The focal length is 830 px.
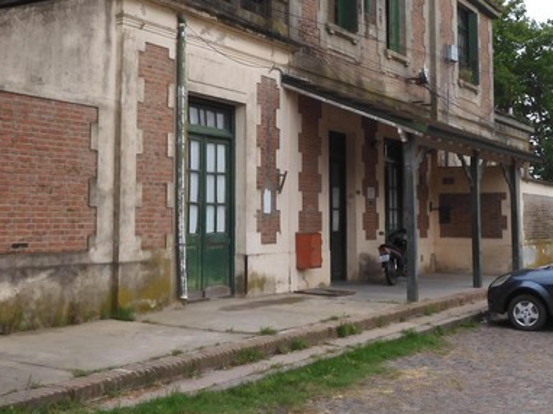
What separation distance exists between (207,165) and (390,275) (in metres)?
5.09

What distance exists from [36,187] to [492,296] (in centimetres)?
674

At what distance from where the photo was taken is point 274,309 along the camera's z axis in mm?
11329

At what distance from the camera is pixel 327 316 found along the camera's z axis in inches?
425

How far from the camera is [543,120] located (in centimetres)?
3971

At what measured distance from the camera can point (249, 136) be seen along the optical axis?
1283 centimetres

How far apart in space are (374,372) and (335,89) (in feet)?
25.4

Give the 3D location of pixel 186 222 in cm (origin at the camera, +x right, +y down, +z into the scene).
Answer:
(-125, 20, 1151)

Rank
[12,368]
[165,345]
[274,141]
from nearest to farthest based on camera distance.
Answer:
[12,368], [165,345], [274,141]

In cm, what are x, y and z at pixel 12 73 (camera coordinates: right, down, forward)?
(-291, -148, 902)

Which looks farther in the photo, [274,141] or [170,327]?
[274,141]

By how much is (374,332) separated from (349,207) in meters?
5.95

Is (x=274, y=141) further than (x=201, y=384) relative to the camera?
Yes

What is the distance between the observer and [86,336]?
8.76m

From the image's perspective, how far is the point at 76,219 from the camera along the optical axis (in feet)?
32.2

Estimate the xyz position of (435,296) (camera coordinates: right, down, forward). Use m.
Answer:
(2.62, 1.45, 13.82)

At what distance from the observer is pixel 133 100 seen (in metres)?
10.5

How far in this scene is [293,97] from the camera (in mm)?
13979

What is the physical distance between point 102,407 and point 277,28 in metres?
8.62

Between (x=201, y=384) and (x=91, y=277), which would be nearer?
(x=201, y=384)

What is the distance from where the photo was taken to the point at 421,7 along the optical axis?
1940 centimetres

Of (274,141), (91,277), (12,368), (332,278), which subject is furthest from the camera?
(332,278)

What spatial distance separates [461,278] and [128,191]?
968 cm
